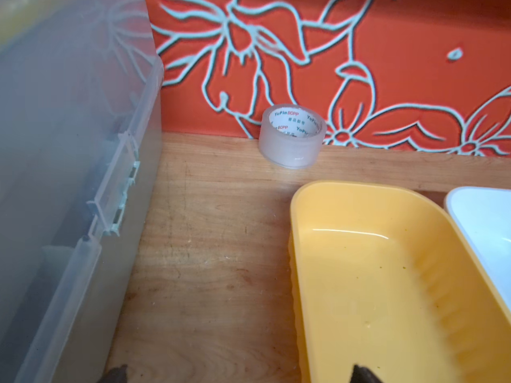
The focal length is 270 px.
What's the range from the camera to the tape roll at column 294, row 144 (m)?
Depth: 0.382 m.
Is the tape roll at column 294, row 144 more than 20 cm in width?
no
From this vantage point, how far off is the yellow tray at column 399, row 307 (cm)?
The depth is 27.3 cm.
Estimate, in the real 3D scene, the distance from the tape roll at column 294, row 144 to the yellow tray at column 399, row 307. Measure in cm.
Straight line: 22.9 cm.
